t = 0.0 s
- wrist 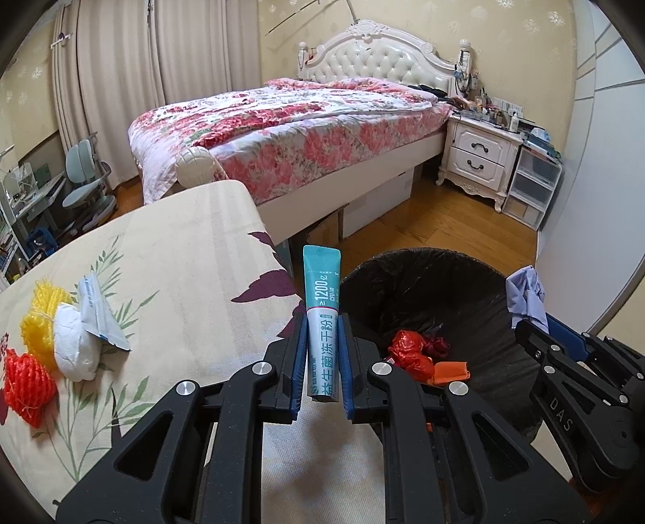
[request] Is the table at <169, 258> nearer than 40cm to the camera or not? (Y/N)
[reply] Y
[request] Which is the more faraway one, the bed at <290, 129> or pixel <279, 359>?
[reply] The bed at <290, 129> is deeper.
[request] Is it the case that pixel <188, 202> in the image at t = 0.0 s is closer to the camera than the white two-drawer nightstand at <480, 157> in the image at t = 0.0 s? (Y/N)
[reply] Y
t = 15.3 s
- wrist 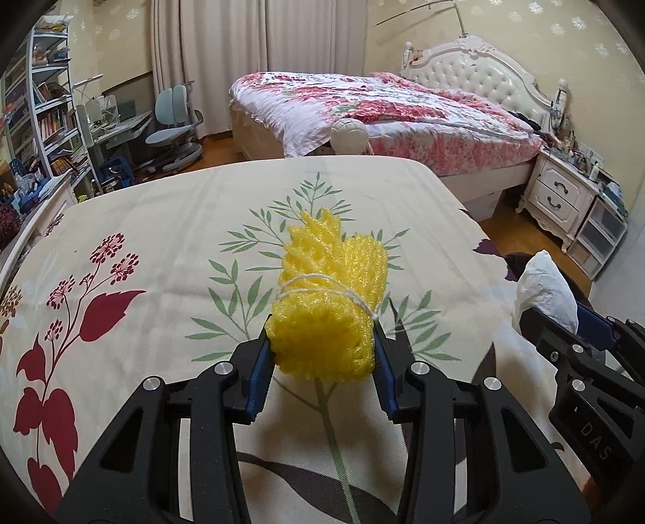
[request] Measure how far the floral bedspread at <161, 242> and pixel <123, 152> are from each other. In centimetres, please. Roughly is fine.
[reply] The distance is about 260cm.
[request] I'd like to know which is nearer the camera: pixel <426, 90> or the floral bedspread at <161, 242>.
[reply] It looks like the floral bedspread at <161, 242> is nearer.
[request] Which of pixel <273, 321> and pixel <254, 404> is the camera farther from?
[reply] Pixel <273, 321> lies farther out.
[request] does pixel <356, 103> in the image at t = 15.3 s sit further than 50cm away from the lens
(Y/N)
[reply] Y
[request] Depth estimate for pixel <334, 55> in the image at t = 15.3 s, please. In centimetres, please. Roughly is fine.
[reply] Depth: 228cm.
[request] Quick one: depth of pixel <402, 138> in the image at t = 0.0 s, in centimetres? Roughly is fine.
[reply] Maybe 106cm.
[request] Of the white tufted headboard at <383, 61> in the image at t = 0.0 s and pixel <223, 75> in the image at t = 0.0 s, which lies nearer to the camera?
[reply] The white tufted headboard at <383, 61> in the image at t = 0.0 s is the nearer one.
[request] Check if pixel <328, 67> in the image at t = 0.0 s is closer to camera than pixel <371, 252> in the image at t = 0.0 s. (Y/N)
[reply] N
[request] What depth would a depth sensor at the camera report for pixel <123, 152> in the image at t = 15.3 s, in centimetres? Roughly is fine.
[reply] The depth is 172cm.
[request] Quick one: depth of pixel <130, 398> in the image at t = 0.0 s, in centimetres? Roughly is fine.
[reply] About 11cm from the camera.
